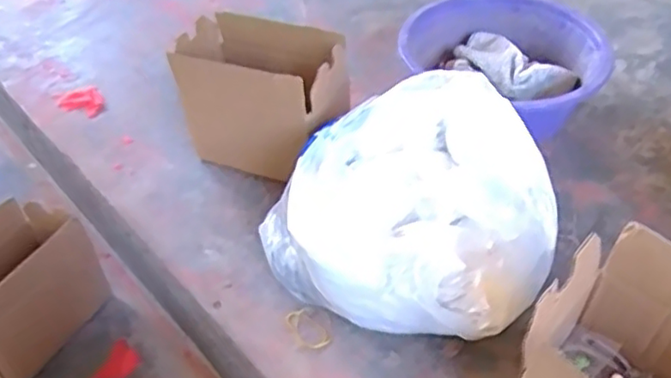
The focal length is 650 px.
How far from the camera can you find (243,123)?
82.3 centimetres

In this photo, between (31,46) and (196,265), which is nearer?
(196,265)

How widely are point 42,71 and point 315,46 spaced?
55.4 cm

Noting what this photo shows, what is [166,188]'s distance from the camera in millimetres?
886

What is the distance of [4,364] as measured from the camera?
2.859ft

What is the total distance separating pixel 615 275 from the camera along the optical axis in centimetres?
57.2

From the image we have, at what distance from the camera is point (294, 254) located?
0.73 meters

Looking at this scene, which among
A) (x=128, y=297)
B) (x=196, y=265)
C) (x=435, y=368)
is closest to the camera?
(x=435, y=368)

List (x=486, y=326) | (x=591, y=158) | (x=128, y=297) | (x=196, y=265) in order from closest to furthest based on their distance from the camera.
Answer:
(x=486, y=326) → (x=196, y=265) → (x=591, y=158) → (x=128, y=297)

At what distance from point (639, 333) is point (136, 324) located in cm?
68.2

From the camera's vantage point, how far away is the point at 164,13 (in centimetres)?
121.2

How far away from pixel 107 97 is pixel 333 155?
476mm

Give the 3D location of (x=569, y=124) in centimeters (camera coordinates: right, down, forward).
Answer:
(34.2, -9.5, 95.0)

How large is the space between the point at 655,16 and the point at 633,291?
2.545 feet

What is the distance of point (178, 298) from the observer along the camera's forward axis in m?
0.80

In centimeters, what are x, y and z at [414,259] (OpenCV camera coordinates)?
(7.5, 6.8, 62.1)

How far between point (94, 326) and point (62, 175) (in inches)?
9.11

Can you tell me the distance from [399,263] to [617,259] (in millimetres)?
193

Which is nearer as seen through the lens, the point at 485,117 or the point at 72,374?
the point at 485,117

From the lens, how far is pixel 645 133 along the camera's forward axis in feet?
3.07

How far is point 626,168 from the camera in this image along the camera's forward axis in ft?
2.91

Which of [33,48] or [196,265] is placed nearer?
[196,265]

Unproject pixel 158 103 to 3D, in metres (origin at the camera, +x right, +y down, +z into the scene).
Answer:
(-0.274, -0.132, 1.004)
